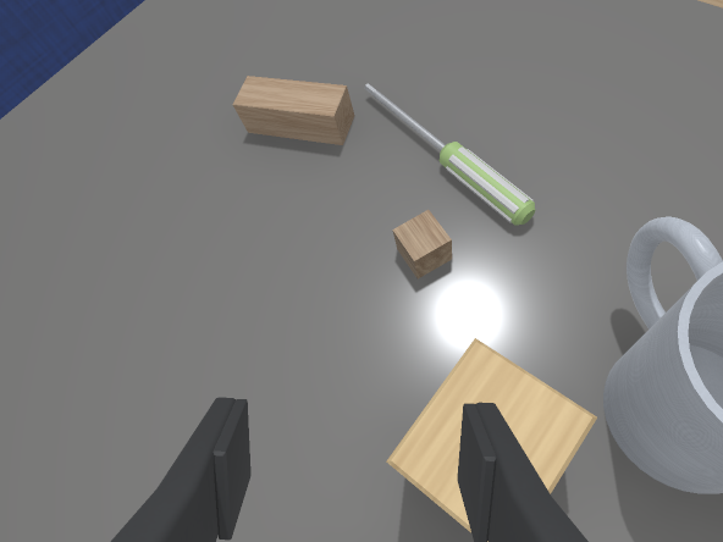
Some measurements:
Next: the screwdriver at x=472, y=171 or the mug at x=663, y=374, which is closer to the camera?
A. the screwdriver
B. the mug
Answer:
B.
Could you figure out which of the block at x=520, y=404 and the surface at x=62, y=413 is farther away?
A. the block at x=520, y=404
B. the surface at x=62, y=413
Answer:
B.
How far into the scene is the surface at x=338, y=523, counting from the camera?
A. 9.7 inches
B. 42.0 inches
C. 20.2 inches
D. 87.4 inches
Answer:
A.
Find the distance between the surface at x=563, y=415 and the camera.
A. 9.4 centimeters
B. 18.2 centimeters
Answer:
B.
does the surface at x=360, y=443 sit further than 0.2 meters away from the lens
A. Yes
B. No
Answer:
A.
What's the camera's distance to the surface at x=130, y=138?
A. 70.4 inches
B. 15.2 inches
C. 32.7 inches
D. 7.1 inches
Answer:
B.
